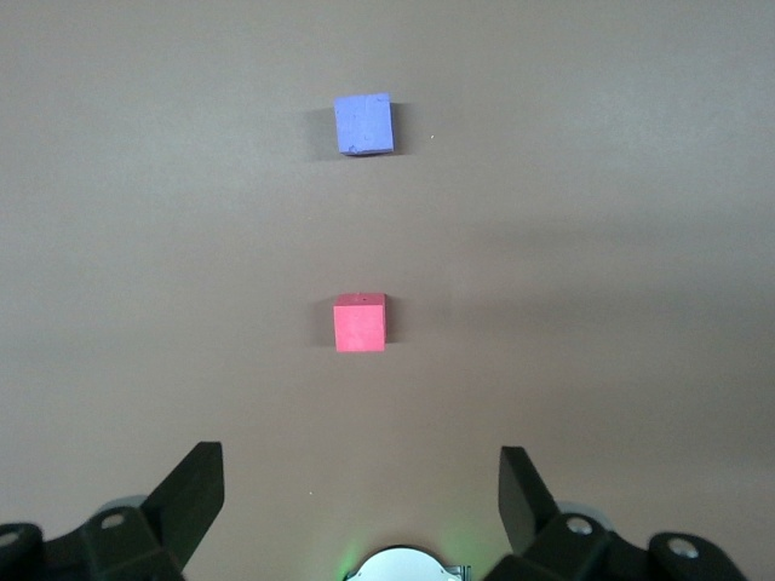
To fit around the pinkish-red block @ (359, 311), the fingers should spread 6 cm.
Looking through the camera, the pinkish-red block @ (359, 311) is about 57 cm away.
